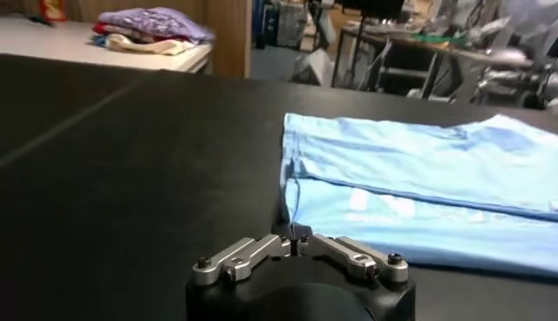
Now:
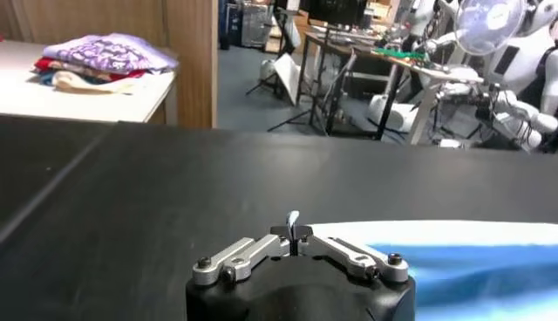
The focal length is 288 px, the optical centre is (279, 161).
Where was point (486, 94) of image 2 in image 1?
[534, 77]
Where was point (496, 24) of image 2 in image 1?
[550, 0]
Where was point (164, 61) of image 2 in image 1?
[202, 33]
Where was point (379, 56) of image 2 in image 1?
[416, 43]
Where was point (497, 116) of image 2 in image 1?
[549, 104]
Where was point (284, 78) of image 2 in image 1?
[317, 71]
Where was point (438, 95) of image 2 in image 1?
[480, 84]
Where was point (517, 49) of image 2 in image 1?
out of view
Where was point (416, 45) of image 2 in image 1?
[457, 35]
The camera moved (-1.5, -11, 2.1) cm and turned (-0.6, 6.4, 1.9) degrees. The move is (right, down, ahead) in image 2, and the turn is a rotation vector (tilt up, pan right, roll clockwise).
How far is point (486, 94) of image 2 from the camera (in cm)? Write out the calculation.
In image 1: (534, 77)
Lens distortion: small
With the camera's turn undone = (534, 77) rotated by (0.6, -6.4, -1.9) degrees = (480, 74)
Parallax in y = 74 - 94 = -20 px
Pixels from centre = 74 - 161 = -87 px
Depth = (focal length * move down - pixels from centre * move ahead) / parallax = (288 * (-11) - (-87) * 2.1) / (-20) = (-3168 - (-182.7)) / (-20) = -2985.3 / (-20) = 149.3 cm
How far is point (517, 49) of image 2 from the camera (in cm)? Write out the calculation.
In image 1: out of view, so can't triangulate
Estimated depth ~ 163.5 cm
